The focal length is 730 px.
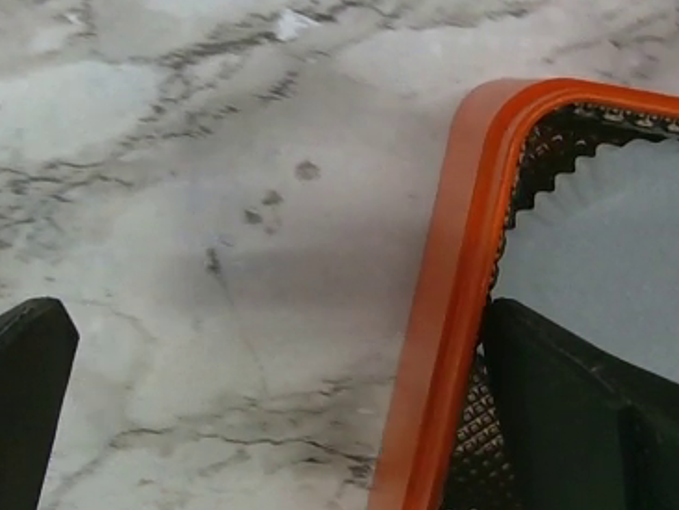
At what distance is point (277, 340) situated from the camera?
20.1 centimetres

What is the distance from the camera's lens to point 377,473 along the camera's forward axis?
0.201 meters

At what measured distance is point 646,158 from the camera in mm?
182

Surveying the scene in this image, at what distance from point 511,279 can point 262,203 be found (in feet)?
0.220

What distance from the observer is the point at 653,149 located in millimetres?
181

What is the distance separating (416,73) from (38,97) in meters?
0.099

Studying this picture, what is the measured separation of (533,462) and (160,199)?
11.6 cm

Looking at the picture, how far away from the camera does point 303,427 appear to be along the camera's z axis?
206mm

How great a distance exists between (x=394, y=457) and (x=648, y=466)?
0.107 meters

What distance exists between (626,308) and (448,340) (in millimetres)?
65

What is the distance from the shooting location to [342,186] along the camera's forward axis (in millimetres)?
190

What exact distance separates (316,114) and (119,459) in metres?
0.114

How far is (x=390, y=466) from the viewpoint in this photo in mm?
183

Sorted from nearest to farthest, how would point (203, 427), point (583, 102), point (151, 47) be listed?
point (583, 102), point (151, 47), point (203, 427)

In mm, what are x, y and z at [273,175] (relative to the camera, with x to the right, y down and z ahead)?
(-17, -21, 190)

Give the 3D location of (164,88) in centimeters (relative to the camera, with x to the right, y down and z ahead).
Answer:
(-4.6, -4.3, 18.5)

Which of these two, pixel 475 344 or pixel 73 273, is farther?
pixel 73 273

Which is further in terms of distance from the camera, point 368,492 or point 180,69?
point 368,492

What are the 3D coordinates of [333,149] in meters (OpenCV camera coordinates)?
(-0.002, -0.027, 0.188)

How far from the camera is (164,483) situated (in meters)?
0.211

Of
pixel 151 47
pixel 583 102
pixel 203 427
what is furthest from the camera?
pixel 203 427

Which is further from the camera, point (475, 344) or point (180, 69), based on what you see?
point (180, 69)

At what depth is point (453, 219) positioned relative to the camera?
6.30 inches
